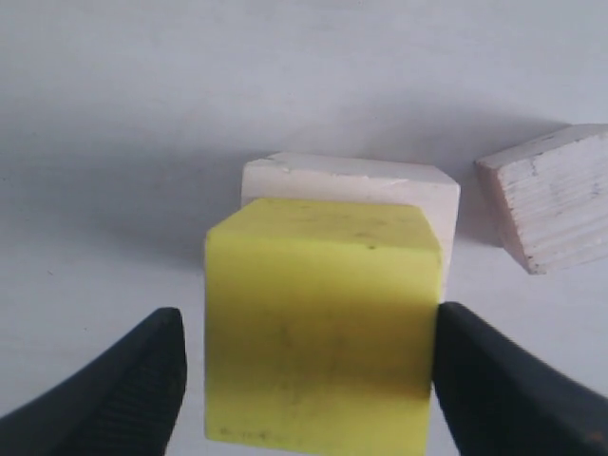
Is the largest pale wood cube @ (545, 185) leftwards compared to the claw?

No.

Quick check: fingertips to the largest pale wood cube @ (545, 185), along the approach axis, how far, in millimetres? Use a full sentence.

The approach depth from the fingertips to the largest pale wood cube @ (545, 185) is about 80 millimetres.

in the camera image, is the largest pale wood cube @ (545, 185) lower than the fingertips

No.

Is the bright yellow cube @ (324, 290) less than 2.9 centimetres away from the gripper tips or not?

Yes.

